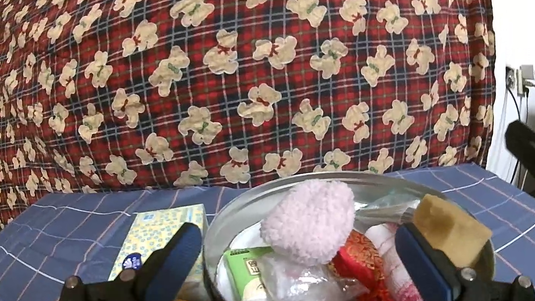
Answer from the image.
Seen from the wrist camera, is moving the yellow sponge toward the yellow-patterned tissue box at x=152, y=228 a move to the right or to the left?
Left
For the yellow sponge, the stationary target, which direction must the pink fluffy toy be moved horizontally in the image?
Right
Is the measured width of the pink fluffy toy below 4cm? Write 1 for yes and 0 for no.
0
